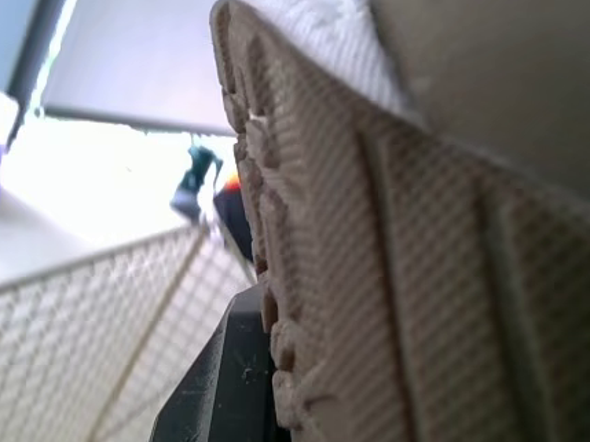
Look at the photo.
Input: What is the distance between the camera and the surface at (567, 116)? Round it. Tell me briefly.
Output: Roughly 2 in from the viewpoint.
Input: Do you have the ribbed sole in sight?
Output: Yes
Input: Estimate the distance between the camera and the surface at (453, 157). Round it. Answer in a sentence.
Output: Its depth is about 2 in.
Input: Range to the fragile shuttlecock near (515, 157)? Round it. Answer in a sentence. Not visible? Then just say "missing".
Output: missing
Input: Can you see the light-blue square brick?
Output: No
